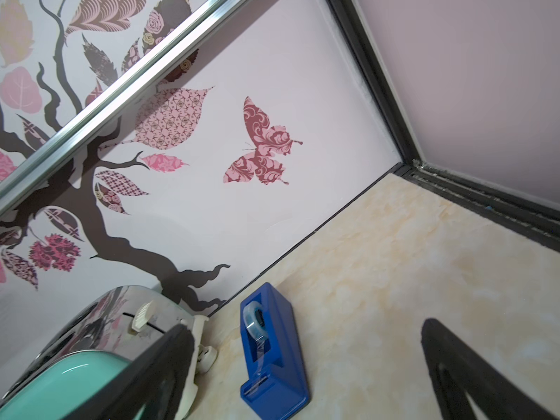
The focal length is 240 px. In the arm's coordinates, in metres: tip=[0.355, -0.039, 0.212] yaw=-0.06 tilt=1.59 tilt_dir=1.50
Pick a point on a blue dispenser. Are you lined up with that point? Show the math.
Blue dispenser: at (276, 394)
Where the gripper would land, going straight down: below the image
Error right in the image: about -0.151 m
Error up in the image: about 0.090 m
Image right, in the arm's axes = (cos(yaw), sin(yaw)) = (cos(-0.06), sin(-0.06)) = (0.998, -0.060)
Image up, in the arm's axes = (-sin(yaw), cos(yaw)) = (0.060, 0.998)
Move = error right * image right + error up * image up = -0.151 * (0.998, -0.060) + 0.090 * (0.060, 0.998) = (-0.145, 0.099) m
Target = tip + move = (0.355, -0.039) + (-0.145, 0.099) = (0.210, 0.060) m
Length of the move = sqrt((-0.145)^2 + 0.099^2) = 0.176 m
Lined up (within 0.02 m)? 0.176 >= 0.02, so no
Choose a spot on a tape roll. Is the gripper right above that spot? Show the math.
Tape roll: at (252, 312)
Where the gripper would land, going straight down: below the image
Error right in the image: about -0.174 m
Error up in the image: about 0.177 m
Image right, in the arm's axes = (cos(yaw), sin(yaw)) = (cos(-0.06), sin(-0.06)) = (0.998, -0.060)
Image up, in the arm's axes = (-sin(yaw), cos(yaw)) = (0.060, 0.998)
Move = error right * image right + error up * image up = -0.174 * (0.998, -0.060) + 0.177 * (0.060, 0.998) = (-0.163, 0.187) m
Target = tip + move = (0.355, -0.039) + (-0.163, 0.187) = (0.192, 0.148) m
Length of the move = sqrt((-0.163)^2 + 0.187^2) = 0.248 m
Lined up (within 0.02 m)? 0.248 >= 0.02, so no
